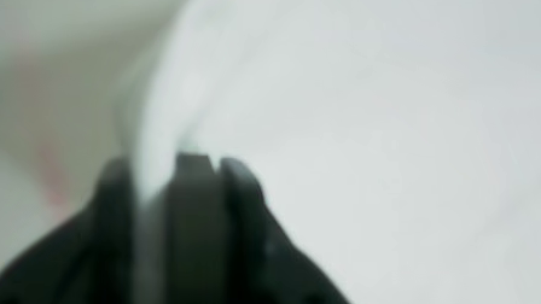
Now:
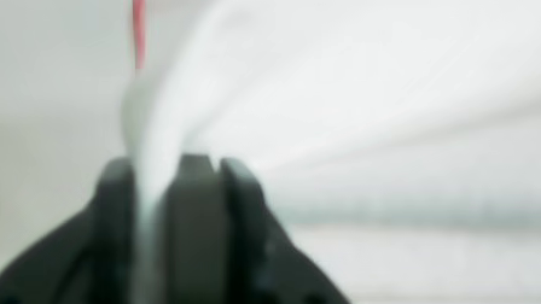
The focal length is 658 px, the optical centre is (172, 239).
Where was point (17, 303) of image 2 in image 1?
on the gripper
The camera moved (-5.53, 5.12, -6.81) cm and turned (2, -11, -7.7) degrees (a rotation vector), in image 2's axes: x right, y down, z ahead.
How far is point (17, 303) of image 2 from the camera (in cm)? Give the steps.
Match in image 1: it moves with the camera, so can't triangulate
Estimated depth: about 8.6 cm
